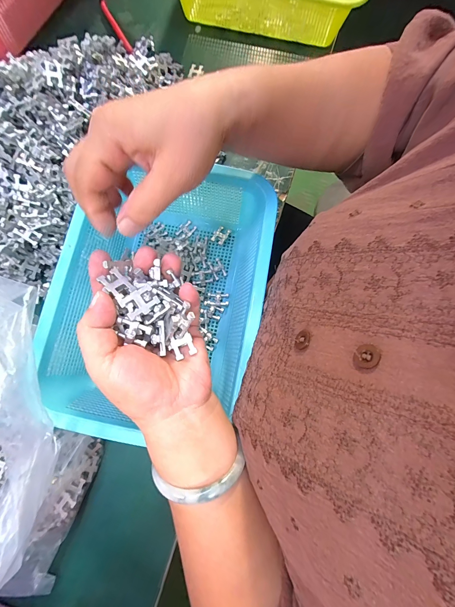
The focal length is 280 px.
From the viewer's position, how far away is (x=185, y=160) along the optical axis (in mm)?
169

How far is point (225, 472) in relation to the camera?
18.5 cm

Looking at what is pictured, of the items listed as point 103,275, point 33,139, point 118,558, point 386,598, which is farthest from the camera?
point 33,139

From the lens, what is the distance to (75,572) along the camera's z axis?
27.1 cm

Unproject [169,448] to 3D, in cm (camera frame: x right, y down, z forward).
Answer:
(-3.8, 9.4, 17.9)

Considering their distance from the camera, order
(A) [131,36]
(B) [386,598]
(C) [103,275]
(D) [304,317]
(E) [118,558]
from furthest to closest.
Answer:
(A) [131,36] → (E) [118,558] → (C) [103,275] → (D) [304,317] → (B) [386,598]

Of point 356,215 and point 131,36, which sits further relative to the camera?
point 131,36

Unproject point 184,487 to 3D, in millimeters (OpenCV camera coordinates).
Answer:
(-28, 118, 178)

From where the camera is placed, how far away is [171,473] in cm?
18.0

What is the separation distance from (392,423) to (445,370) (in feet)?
0.110

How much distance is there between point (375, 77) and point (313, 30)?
267mm

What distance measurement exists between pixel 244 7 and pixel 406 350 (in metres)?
0.465

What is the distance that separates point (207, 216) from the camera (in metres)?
0.332

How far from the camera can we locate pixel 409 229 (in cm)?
15.5

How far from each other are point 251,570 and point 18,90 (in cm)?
49.1

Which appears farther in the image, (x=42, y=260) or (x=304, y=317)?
(x=42, y=260)

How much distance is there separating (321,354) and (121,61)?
1.286 ft

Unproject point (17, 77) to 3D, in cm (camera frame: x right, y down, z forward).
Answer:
(-22.8, -24.6, 30.0)

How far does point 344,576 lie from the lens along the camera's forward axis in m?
0.115

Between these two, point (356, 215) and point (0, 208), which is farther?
point (0, 208)

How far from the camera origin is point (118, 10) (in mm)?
397

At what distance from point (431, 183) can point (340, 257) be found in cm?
6.4

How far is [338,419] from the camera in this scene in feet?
0.442
